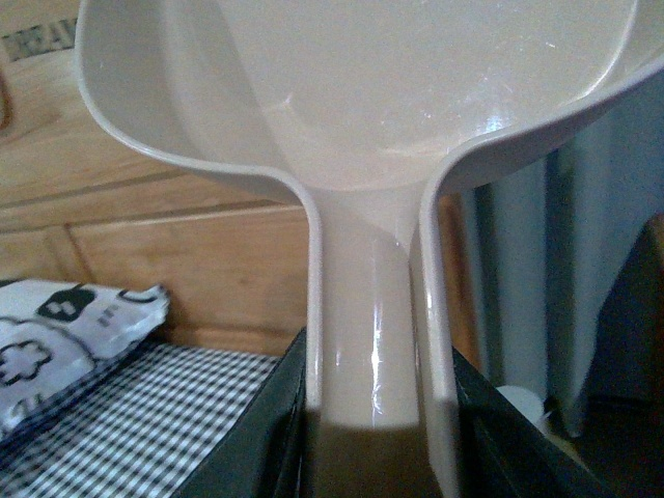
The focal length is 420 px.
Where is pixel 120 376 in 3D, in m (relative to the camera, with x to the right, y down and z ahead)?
(-0.341, 0.196, 0.665)

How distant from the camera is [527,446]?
0.218 ft

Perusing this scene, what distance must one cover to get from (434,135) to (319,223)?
9.1 centimetres

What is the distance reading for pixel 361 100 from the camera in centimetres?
17.6

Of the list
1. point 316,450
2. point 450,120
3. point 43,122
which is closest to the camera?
point 316,450

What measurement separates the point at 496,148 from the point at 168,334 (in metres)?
0.810

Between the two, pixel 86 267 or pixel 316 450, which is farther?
pixel 86 267

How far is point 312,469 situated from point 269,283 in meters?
0.622

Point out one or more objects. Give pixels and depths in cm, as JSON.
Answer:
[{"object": "patterned pillow", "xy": [63, 341], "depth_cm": 64.3}, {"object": "pale pink dustpan", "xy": [394, 93], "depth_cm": 17.1}]

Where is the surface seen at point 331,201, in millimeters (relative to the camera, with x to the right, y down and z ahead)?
(0, -14, 107)

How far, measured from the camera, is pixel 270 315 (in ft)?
2.350

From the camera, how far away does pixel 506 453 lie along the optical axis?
66 mm

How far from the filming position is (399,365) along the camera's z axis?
0.284ft

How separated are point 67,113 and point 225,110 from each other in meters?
0.612

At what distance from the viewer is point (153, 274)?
0.752 metres

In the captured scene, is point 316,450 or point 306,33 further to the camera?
point 306,33

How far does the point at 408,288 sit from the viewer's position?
96mm

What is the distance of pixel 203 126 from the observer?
0.621 feet
